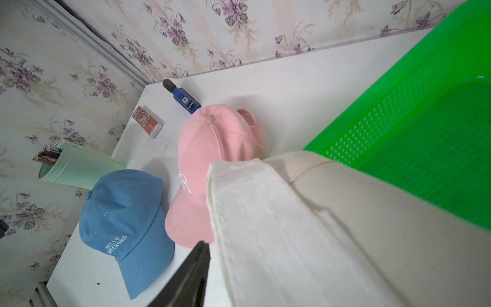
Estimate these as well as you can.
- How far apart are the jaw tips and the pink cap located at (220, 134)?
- About 223 millimetres
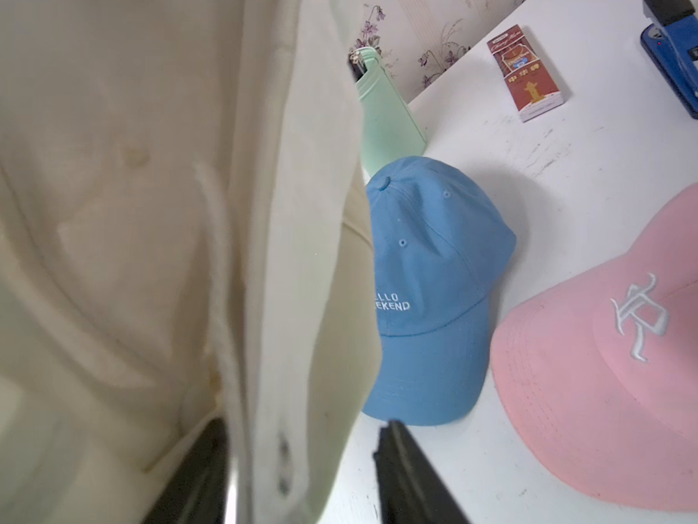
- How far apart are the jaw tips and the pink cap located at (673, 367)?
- About 258 millimetres
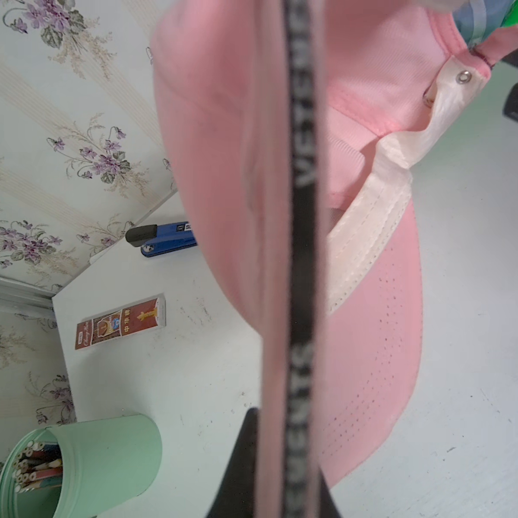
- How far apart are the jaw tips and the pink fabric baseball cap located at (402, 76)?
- About 189 millimetres
